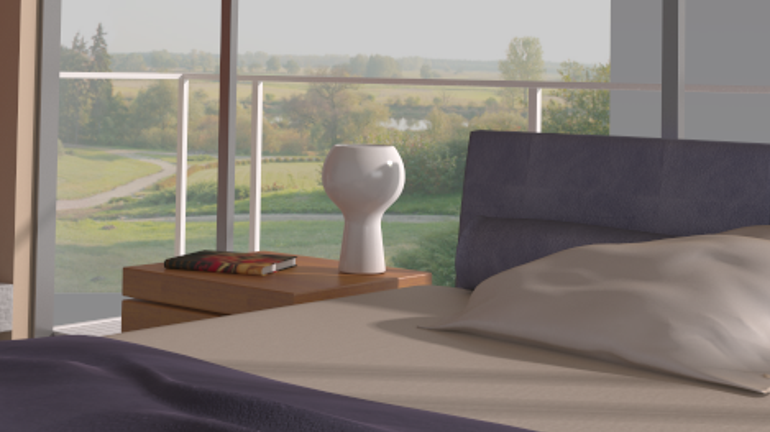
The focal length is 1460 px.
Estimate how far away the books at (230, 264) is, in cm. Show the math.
Edges: (165, 259), (295, 266)
Real size ≈ 35.5 cm
Size in pixels = √((295 − 165)² + (266 − 259)²) = 130 px
Depth = focal length × real size ÷ size in pixels = 1460 × 35.5 ÷ 130 = 398.7 cm
